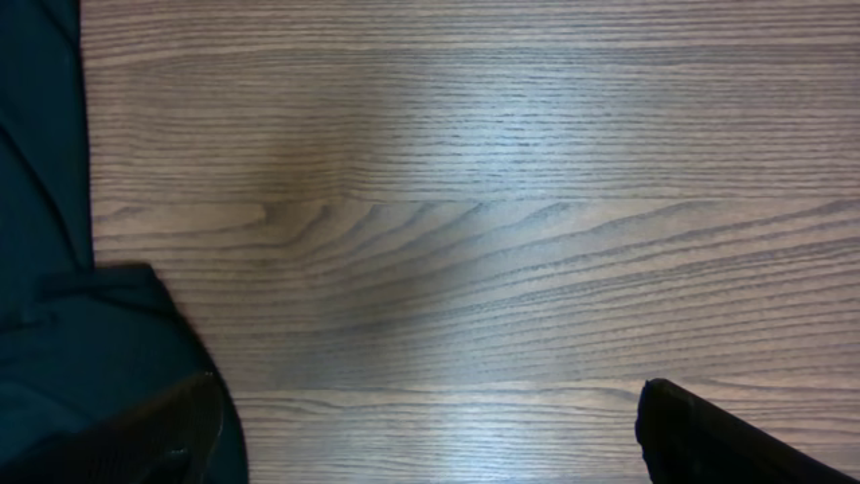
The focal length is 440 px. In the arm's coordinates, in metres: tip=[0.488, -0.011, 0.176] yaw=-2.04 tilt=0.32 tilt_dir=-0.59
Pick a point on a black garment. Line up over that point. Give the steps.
Black garment: pixel (100, 344)
Going straight down, the gripper lands at: (419, 255)
Error right in the image ~ -0.196 m
Error up in the image ~ -0.054 m
Image right, in the arm's axes = (cos(yaw), sin(yaw)) = (cos(-2.04), sin(-2.04)) = (-0.452, -0.892)
Image up, in the arm's axes = (-sin(yaw), cos(yaw)) = (0.892, -0.452)
Move = error right * image right + error up * image up = -0.196 * (-0.452, -0.892) + (-0.054) * (0.892, -0.452) = (0.040, 0.199) m
New position = tip + move = (0.488, -0.011) + (0.040, 0.199) = (0.528, 0.188) m
Distance to move = sqrt(0.040**2 + 0.199**2) = 0.203 m
Already lined up (within 0.02 m)? 0.203 >= 0.02, so no
